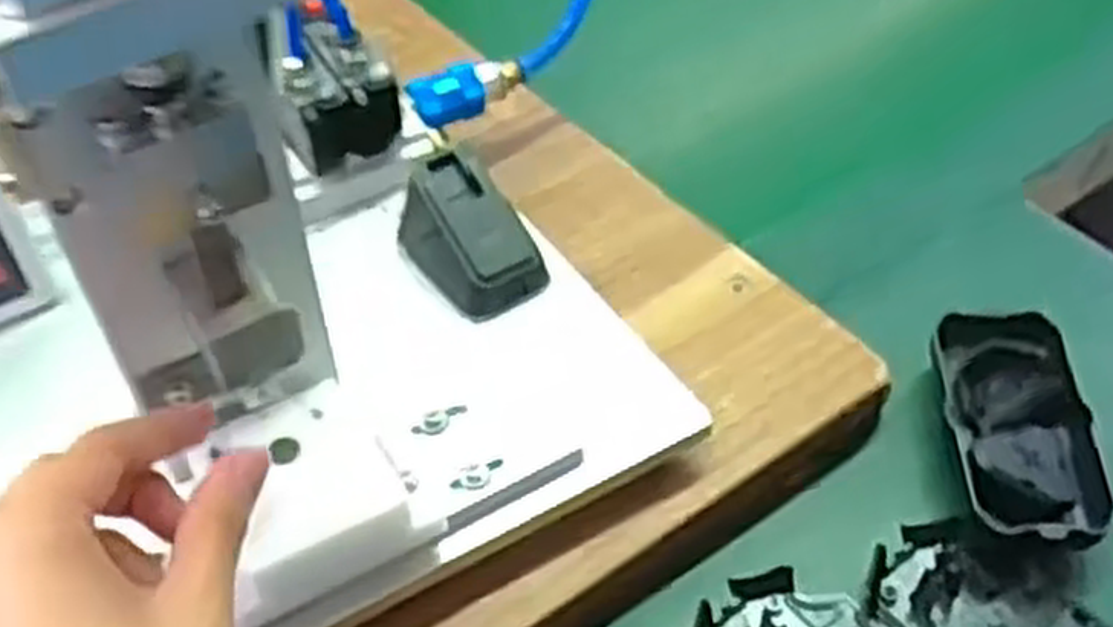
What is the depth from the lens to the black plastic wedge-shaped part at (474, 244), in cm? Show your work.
Edges: (413, 169), (515, 306)
True size across the view ~ 7.1 cm
Size in pixels = sqrt((515 - 413)**2 + (306 - 169)**2) = 171 px
Focal length ~ 1220 px
Depth = focal length * true size / size in pixels = 1220 * 7.1 / 171 = 50.7 cm
